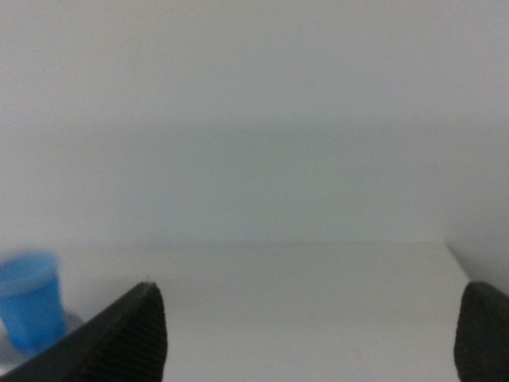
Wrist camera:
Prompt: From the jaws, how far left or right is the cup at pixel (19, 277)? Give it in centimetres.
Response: Left by 26.8 cm

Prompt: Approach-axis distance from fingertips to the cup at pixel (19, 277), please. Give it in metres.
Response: 0.310 m

